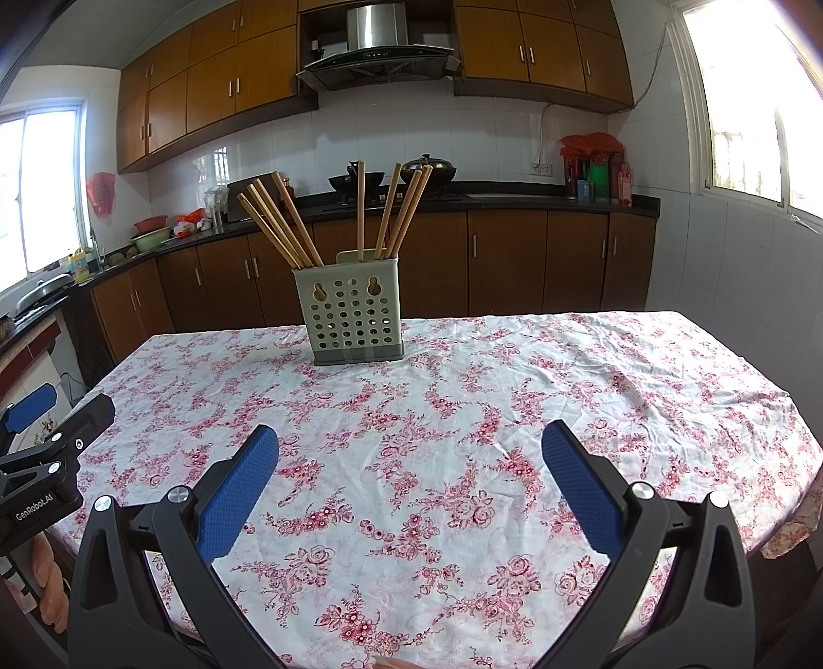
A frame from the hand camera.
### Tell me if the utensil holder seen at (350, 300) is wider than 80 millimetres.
yes

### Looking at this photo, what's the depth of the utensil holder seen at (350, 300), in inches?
about 15.3 inches

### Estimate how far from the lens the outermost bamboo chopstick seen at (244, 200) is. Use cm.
about 29.4 centimetres

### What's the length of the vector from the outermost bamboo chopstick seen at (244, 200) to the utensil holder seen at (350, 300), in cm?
about 17.8 centimetres

